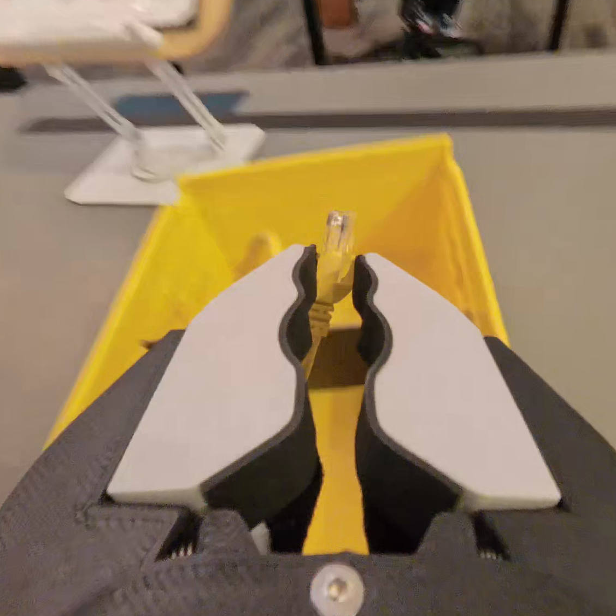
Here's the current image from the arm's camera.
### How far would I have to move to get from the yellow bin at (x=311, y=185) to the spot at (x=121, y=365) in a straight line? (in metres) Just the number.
0.19

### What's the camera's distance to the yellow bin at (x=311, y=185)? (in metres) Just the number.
0.34

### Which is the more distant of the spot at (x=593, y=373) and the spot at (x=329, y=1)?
spot at (x=329, y=1)

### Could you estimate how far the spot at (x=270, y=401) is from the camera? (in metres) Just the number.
0.08

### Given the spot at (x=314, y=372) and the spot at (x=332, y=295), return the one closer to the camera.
spot at (x=332, y=295)

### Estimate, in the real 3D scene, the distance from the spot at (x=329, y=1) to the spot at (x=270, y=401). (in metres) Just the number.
3.07

